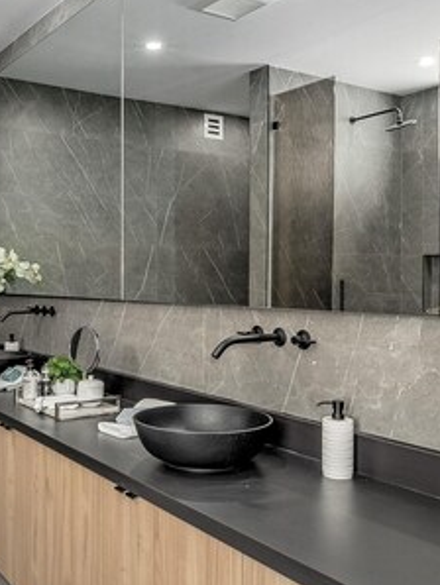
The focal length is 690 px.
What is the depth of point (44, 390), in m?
2.836
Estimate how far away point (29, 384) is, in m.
2.833
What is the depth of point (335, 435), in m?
1.823
